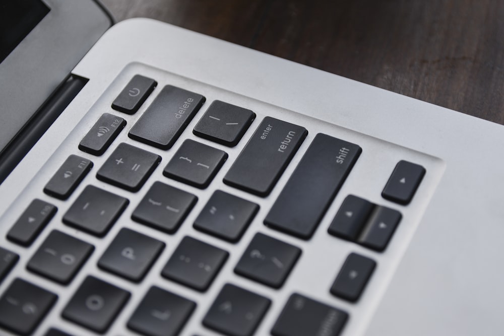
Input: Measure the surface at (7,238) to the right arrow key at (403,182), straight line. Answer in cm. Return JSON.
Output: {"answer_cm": 13.1}
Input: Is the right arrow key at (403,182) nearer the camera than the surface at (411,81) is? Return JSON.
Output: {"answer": true}
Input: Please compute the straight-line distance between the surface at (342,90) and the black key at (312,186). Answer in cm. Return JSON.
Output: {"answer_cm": 4.4}
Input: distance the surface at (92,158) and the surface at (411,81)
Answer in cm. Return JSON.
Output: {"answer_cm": 12.9}
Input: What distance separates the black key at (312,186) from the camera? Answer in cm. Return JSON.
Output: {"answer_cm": 29.0}
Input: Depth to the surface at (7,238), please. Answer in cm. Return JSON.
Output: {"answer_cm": 28.6}
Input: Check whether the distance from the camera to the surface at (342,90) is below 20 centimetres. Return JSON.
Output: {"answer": false}
